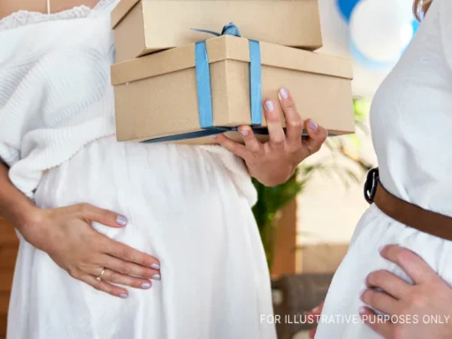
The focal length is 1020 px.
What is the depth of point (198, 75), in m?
1.326
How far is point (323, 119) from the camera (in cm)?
143.0
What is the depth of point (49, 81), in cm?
154.9
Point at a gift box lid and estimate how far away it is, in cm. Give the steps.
Pixel: (233, 54)
Endpoints: (111, 66), (348, 59)
Size in the image = √((348 − 111)² + (66 − 59)²) = 237 px
Real size ≈ 32.0 cm
Distance from the camera = focal length × real size ÷ size in the image = 1020 × 32.0 ÷ 237 = 137.7 cm
